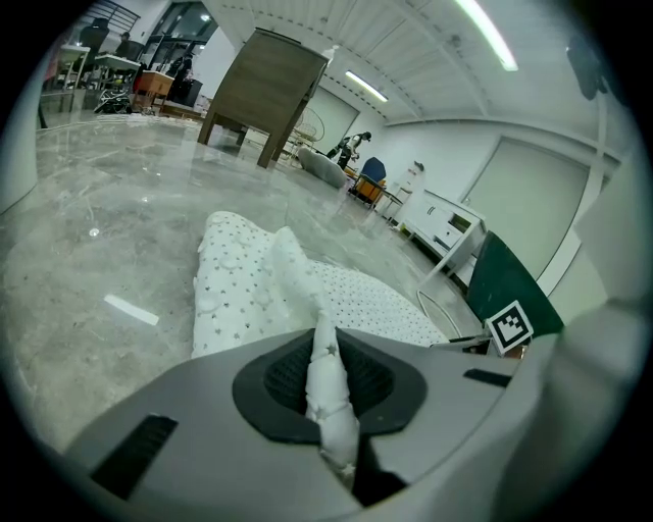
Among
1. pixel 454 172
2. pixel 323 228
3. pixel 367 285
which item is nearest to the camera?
pixel 367 285

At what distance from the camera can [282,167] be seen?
119.5cm

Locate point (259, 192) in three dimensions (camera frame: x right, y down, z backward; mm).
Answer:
(-210, -209, -462)

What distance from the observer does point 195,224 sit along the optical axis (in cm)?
20.4

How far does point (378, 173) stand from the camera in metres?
2.38

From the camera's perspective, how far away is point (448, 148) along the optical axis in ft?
6.98

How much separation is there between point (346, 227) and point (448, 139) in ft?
11.83

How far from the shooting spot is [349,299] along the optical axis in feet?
0.86

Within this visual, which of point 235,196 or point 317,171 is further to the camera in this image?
point 317,171

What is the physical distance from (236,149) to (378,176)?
7.323 feet

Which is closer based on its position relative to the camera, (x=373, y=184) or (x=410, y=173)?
(x=373, y=184)

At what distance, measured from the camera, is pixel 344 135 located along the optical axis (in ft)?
14.78

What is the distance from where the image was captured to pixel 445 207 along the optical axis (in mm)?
1597

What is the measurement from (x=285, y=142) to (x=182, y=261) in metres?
1.60

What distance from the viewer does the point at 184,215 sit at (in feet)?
0.67

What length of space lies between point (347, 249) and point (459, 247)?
66.43 inches

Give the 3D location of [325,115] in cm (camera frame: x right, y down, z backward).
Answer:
(7.0, -457.0, -397.4)
